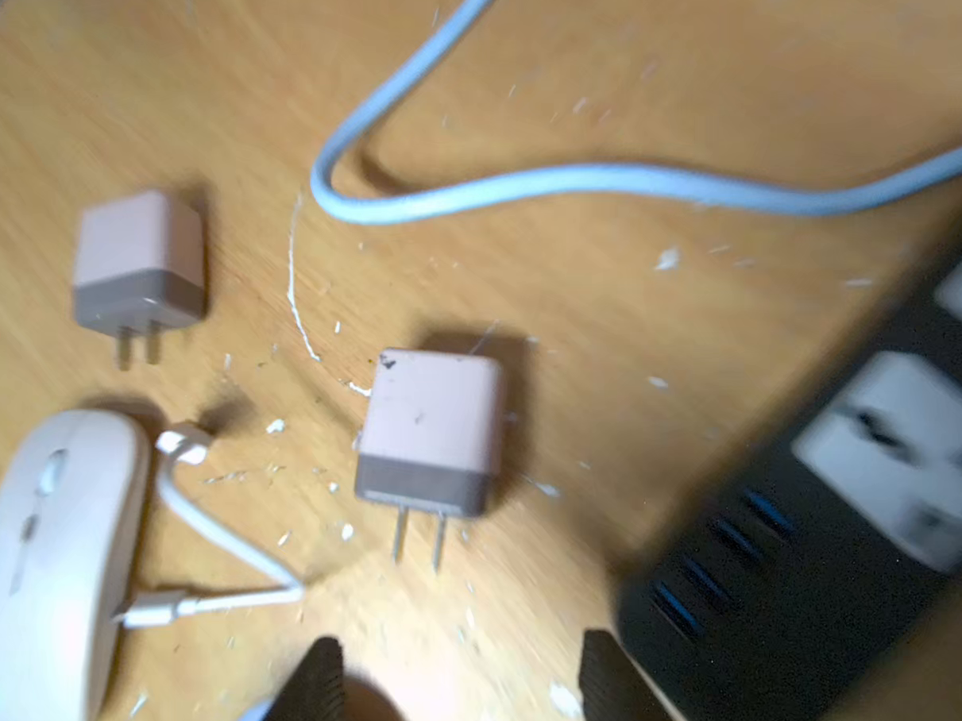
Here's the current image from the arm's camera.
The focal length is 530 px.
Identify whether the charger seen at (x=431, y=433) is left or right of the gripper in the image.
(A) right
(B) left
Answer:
B
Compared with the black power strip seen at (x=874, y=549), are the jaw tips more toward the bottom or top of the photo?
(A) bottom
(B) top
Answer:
A
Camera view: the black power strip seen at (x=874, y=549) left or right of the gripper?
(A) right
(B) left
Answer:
A
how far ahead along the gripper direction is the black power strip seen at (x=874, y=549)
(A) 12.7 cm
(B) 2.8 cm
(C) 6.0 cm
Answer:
B
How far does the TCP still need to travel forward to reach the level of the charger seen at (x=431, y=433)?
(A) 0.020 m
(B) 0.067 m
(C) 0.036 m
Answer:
B
